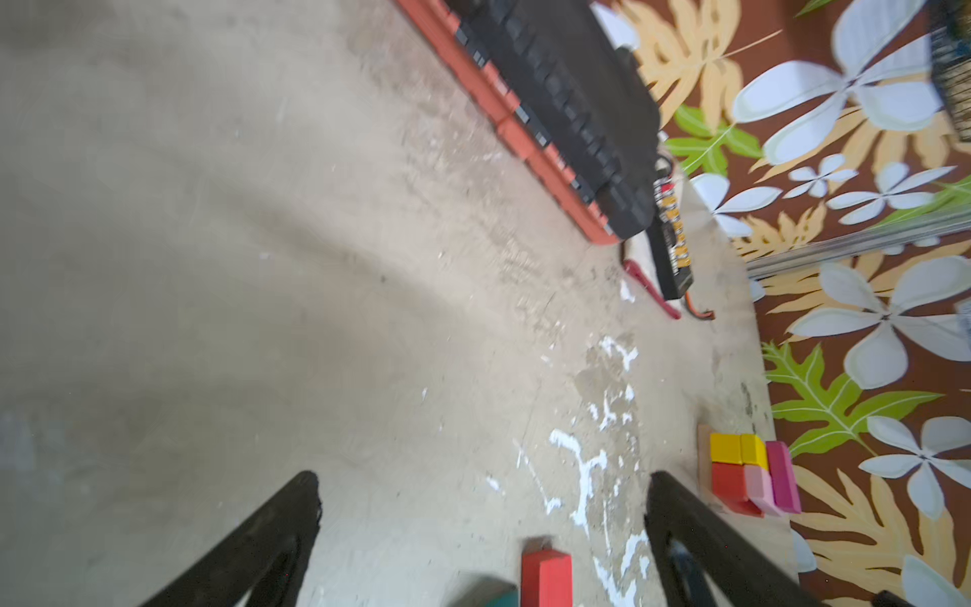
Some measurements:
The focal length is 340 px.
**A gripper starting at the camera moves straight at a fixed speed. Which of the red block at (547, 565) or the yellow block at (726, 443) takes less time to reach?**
The red block.

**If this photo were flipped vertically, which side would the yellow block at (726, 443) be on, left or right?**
Right.

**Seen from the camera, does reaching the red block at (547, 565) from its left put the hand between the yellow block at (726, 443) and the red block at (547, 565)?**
No.

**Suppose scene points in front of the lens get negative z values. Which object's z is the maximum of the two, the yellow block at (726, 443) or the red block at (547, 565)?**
The red block.

